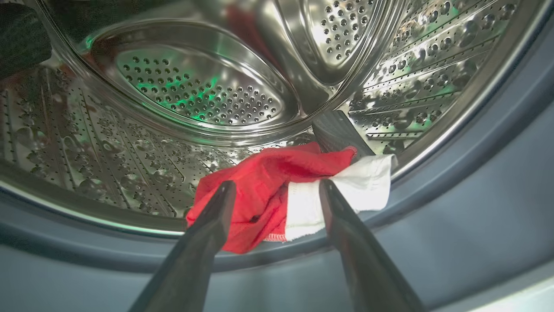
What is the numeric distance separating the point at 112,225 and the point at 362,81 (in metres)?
0.366

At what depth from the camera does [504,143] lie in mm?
93

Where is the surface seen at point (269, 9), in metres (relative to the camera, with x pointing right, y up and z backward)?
(-0.011, 0.225, -0.293)

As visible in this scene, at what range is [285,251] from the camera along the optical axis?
15.6 cm

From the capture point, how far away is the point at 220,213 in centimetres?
8.5

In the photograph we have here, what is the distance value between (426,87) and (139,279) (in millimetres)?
347

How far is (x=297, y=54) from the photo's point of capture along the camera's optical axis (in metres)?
0.337

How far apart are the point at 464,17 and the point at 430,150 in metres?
0.199

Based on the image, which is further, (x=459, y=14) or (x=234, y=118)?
(x=234, y=118)

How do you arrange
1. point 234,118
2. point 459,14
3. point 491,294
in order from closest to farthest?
point 491,294 < point 459,14 < point 234,118

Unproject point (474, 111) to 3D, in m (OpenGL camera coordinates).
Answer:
(0.101, 0.029, -0.104)

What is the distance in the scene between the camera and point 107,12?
26.3 cm

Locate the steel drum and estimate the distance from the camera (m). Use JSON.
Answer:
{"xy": [194, 87], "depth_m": 0.355}

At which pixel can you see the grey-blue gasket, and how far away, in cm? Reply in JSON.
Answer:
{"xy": [476, 182], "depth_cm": 10.1}

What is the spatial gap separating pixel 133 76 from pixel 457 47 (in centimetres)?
43.8

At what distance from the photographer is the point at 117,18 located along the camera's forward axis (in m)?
0.272

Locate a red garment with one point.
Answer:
[264, 182]

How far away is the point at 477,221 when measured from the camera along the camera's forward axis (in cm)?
9.7

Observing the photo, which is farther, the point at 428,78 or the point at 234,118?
the point at 234,118

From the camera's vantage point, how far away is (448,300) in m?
0.094
